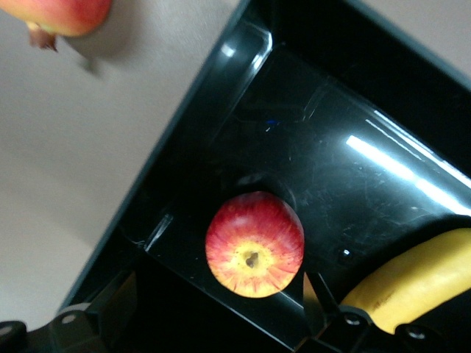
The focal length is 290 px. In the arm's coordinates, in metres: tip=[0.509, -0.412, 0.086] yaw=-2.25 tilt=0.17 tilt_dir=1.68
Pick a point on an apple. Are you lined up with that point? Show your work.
Apple: pixel (254, 244)
Where the gripper would land: (226, 266)
Error right in the image ≈ 0.019 m
Error up in the image ≈ 0.018 m
Image right, in the arm's axes = (cos(yaw), sin(yaw)) = (cos(-2.25), sin(-2.25)) = (-0.628, -0.778)
Image up, in the arm's axes = (-sin(yaw), cos(yaw)) = (0.778, -0.628)
Move = error right * image right + error up * image up = 0.019 * (-0.628, -0.778) + 0.018 * (0.778, -0.628) = (0.002, -0.026) m
Goal = tip + move = (0.509, -0.412) + (0.002, -0.026) = (0.511, -0.438) m
Length of the move = sqrt(0.002^2 + (-0.026)^2) = 0.026 m
Lined up (within 0.02 m)? 0.026 >= 0.02, so no
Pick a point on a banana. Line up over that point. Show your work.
Banana: pixel (429, 273)
Where the gripper would land: (226, 266)
Error right in the image ≈ 0.142 m
Error up in the image ≈ -0.015 m
Image right, in the arm's axes = (cos(yaw), sin(yaw)) = (cos(-2.25), sin(-2.25)) = (-0.628, -0.778)
Image up, in the arm's axes = (-sin(yaw), cos(yaw)) = (0.778, -0.628)
Move = error right * image right + error up * image up = 0.142 * (-0.628, -0.778) + (-0.015) * (0.778, -0.628) = (-0.101, -0.101) m
Goal = tip + move = (0.509, -0.412) + (-0.101, -0.101) = (0.408, -0.513) m
Length of the move = sqrt((-0.101)^2 + (-0.101)^2) = 0.143 m
Lined up before the move (within 0.02 m)? 0.143 >= 0.02, so no
